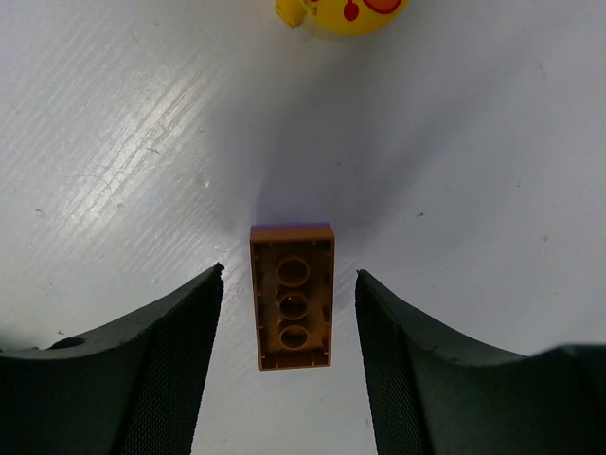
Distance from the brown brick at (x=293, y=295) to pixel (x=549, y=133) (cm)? 13.1 centimetres
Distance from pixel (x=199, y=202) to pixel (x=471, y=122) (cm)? 12.0 centimetres
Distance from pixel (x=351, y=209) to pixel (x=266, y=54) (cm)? 7.3 centimetres
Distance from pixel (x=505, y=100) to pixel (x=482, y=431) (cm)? 14.4 centimetres
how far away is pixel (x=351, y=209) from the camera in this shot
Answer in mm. 167 millimetres
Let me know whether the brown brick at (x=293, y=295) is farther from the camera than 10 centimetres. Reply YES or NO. YES
